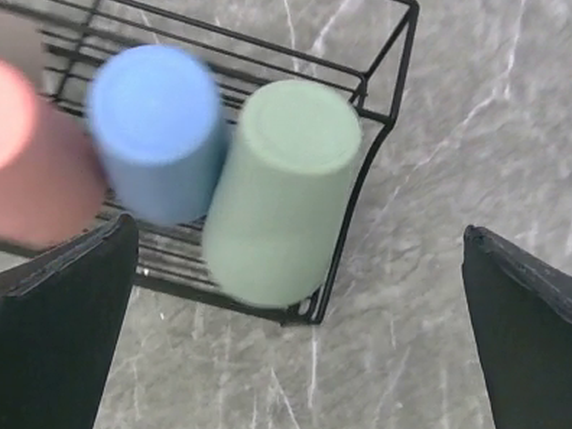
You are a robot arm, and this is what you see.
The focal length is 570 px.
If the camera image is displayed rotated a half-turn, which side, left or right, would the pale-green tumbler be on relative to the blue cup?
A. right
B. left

B.

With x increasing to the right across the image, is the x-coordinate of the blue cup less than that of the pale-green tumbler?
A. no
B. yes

B.

